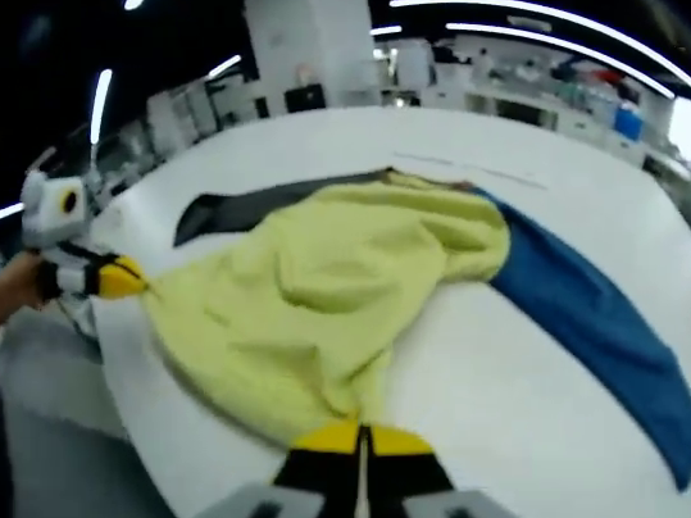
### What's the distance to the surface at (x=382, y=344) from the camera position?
Approx. 14.5 cm

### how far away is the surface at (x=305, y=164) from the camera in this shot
Approx. 53.3 cm

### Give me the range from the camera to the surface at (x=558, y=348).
Approx. 15.0 cm

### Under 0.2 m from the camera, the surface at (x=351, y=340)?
Yes

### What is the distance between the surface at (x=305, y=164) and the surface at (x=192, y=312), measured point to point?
Approx. 40.4 cm

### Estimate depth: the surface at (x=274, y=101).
Approx. 274.6 cm

